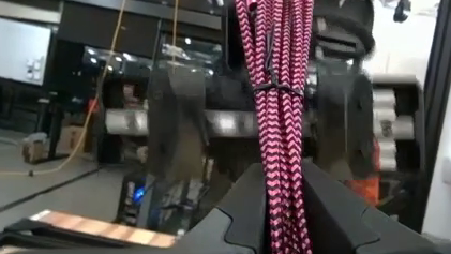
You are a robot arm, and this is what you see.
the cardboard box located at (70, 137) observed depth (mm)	4169
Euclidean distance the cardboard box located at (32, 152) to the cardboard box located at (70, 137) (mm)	473
